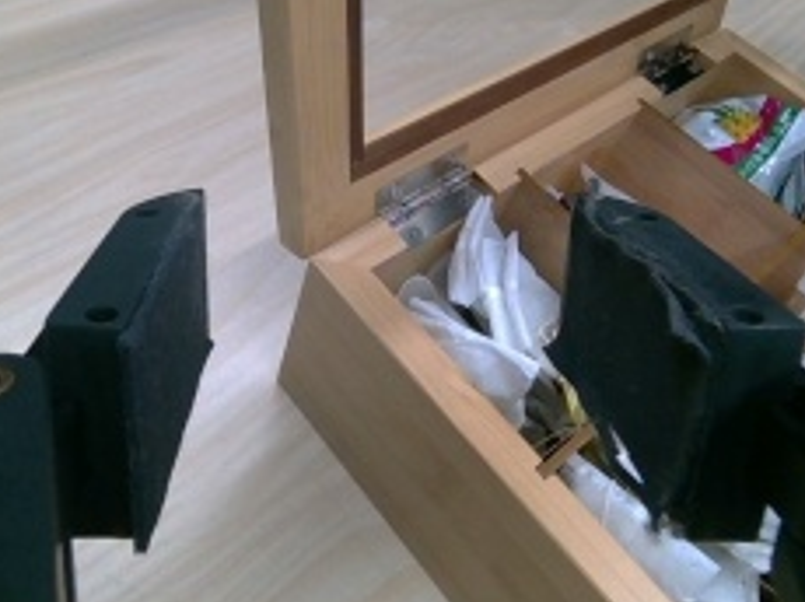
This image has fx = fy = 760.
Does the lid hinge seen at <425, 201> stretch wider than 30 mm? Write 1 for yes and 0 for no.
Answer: 0
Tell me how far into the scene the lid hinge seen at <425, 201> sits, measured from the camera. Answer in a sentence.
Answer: That's 231 mm.
